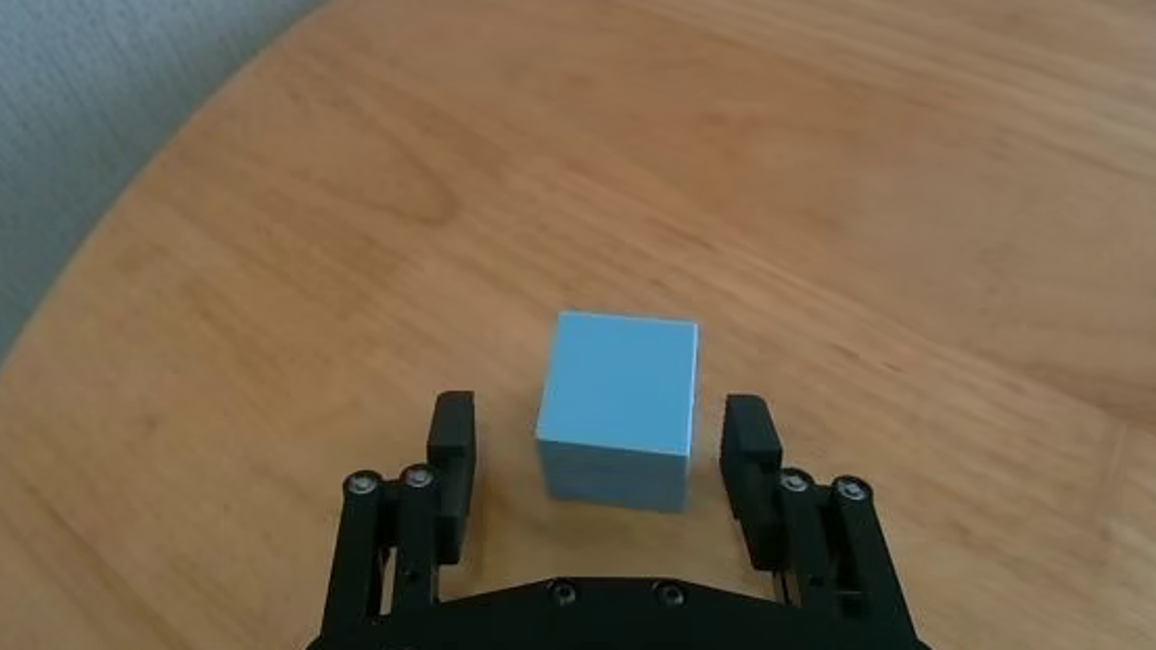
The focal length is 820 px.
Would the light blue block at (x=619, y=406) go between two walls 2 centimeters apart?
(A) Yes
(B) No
B
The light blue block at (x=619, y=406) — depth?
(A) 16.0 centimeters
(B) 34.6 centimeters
A
